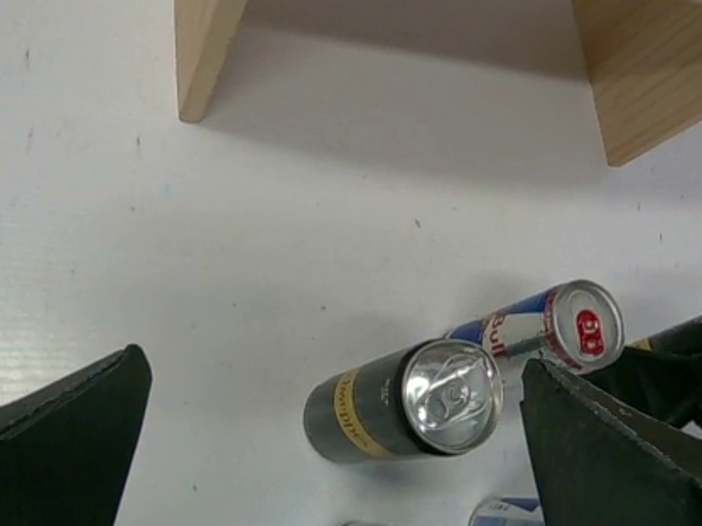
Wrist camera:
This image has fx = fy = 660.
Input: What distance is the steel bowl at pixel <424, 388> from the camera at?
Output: I don't see any steel bowl in this image.
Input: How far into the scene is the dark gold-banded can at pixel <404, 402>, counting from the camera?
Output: 11.8 in
